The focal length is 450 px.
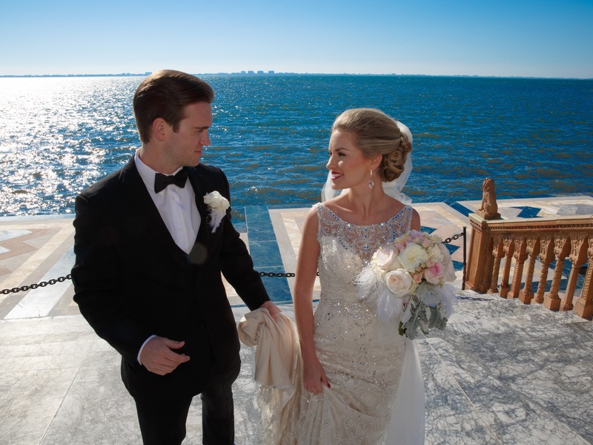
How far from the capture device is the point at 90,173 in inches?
1067

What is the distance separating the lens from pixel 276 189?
878 inches

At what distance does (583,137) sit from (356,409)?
156ft

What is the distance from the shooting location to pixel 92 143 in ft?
125

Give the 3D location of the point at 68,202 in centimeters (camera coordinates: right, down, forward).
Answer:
(-1059, -95, 2117)

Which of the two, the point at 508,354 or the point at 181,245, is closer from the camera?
the point at 181,245

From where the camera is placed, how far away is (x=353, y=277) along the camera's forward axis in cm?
253

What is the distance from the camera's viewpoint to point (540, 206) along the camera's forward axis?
12481mm

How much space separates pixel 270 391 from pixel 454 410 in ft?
4.78

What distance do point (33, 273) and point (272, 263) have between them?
168 inches

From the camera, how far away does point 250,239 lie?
9.67 m

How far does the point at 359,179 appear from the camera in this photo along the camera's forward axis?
98.9 inches

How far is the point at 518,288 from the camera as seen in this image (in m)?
5.75

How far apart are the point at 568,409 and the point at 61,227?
35.1 feet

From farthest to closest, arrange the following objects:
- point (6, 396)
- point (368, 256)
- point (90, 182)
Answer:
point (90, 182)
point (6, 396)
point (368, 256)

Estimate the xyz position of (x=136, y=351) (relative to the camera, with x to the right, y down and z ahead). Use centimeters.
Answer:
(-68, 54, 191)

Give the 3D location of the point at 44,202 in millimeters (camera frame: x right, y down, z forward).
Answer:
(-11732, -950, 21202)

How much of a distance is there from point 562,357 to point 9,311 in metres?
7.03

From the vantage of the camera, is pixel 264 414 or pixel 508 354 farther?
pixel 508 354

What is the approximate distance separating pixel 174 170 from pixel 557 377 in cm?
332

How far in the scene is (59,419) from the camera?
10.5ft

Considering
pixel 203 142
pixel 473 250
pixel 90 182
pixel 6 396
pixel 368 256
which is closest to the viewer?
pixel 203 142

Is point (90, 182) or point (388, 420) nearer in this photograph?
point (388, 420)
